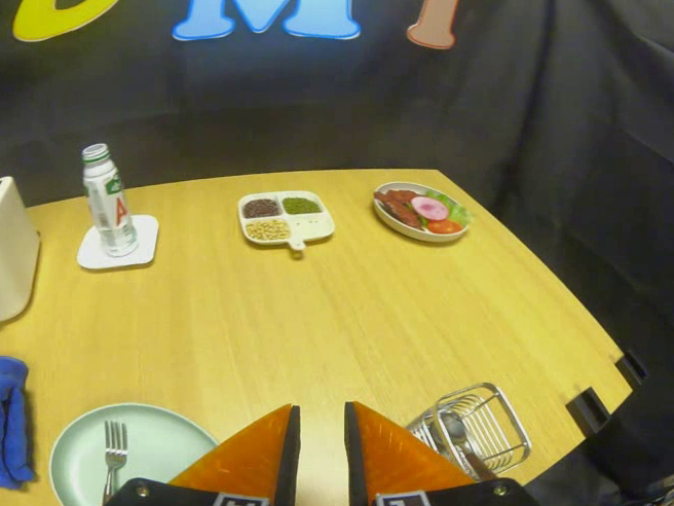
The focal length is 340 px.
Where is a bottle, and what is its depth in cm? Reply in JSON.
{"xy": [109, 201], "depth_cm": 37.9}
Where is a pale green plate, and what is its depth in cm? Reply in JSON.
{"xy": [166, 431], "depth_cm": 26.5}
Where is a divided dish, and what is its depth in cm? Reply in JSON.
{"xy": [286, 218], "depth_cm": 57.1}
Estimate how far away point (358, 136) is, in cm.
70.2
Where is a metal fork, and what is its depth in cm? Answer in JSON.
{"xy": [113, 458], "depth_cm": 23.1}
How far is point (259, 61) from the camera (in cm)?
49.1
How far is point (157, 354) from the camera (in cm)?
34.5
